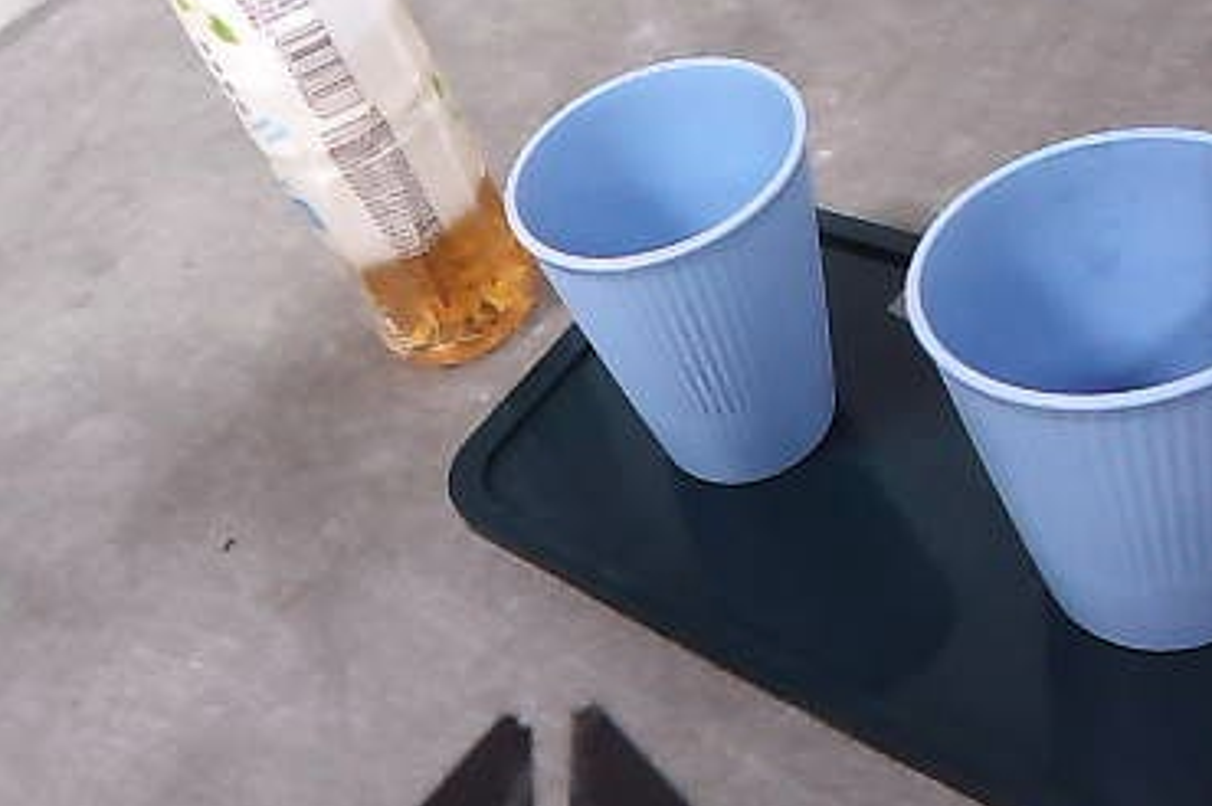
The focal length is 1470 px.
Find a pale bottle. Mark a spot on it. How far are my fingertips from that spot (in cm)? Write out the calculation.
Where the fingertips would meet: at (555, 762), depth ≈ 12.3 cm
Pale bottle: at (339, 86), depth ≈ 43.8 cm
Ahead = object depth - fingertip depth = 43.8 - 12.3 = 31.5 cm
Right of the fingertips ≈ -6.2 cm
Down from the fingertips ≈ -12.5 cm
Total distance = √(ahead² + right² + down²) = √(31.5² + (-6.2)² + (-12.5)²) = 34.5 cm
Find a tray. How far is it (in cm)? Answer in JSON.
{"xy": [1207, 758], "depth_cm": 34.0}
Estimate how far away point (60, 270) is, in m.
0.67
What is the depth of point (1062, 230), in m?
0.35
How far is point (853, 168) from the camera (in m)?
0.52
